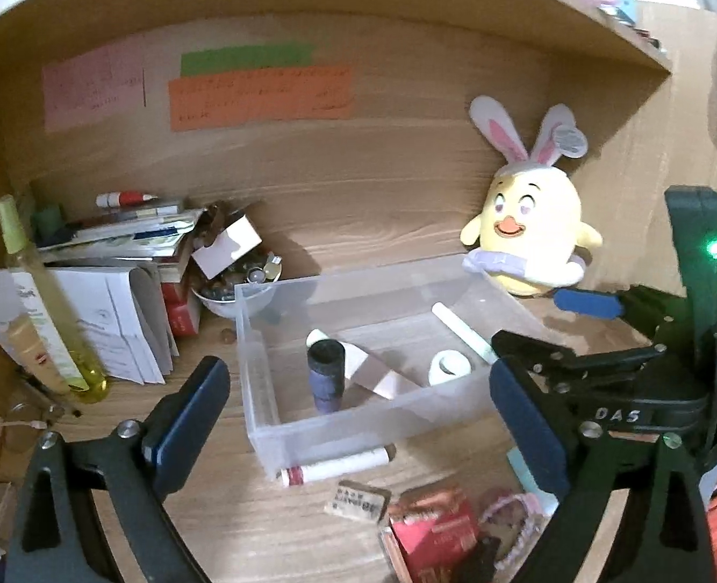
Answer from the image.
[INFO] measured depth of the white tape roll: 30.1cm
[INFO] camera depth of the red packet at (435, 533): 17.1cm
[INFO] the surface at (384, 33) range from camera: 29.9cm
